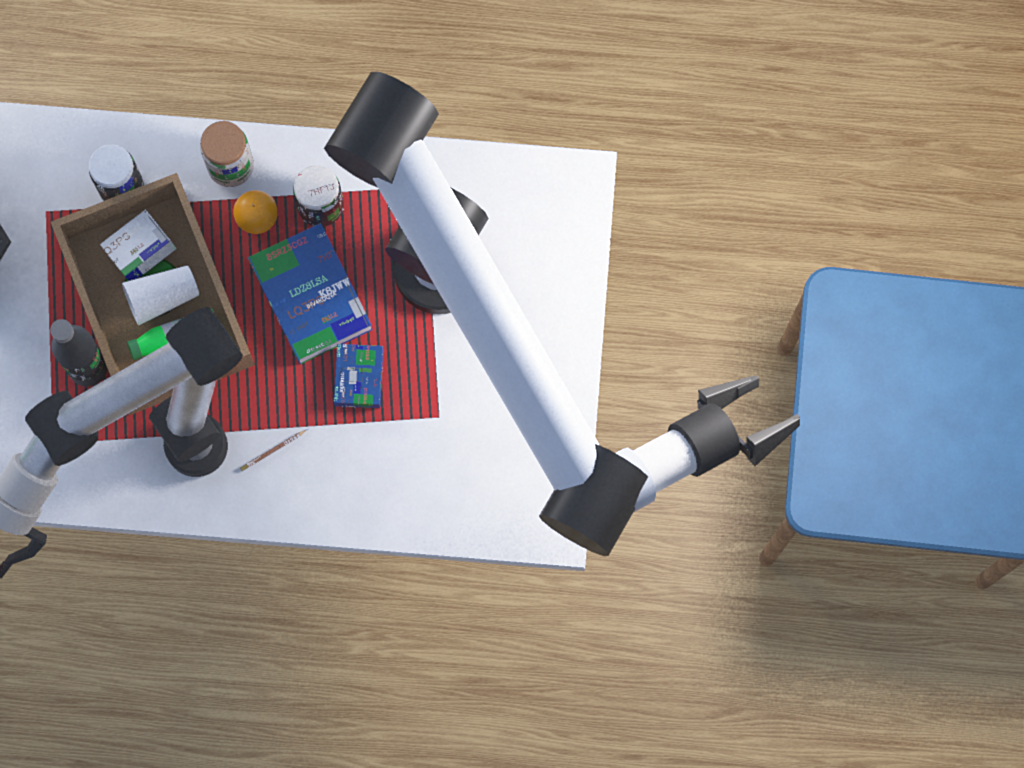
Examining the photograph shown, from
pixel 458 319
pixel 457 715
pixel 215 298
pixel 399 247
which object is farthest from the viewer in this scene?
pixel 457 715

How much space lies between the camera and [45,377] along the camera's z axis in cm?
366.5

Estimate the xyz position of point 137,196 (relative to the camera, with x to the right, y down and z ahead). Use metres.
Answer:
(-0.557, -0.279, 3.654)

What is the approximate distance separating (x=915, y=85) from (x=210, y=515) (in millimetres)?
1654

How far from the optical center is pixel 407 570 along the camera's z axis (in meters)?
4.302

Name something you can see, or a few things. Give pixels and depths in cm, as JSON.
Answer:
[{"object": "book", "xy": [310, 293], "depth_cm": 366.5}, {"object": "pencil", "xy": [272, 450], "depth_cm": 363.7}]

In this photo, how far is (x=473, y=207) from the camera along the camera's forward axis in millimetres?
3478

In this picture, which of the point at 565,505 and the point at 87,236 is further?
the point at 87,236

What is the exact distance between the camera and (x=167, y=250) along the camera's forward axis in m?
3.649

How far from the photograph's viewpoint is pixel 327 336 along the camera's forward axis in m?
3.651

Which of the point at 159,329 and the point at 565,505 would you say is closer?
the point at 565,505

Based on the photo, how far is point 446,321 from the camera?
3689 millimetres

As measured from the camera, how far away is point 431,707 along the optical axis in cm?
425.0

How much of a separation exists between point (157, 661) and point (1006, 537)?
147.0 centimetres

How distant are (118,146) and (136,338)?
0.287 m

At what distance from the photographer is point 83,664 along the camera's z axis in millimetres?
4262

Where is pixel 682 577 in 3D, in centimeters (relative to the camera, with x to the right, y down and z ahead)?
(29.9, 33.9, 430.3)

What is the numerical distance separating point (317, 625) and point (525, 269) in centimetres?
90.0
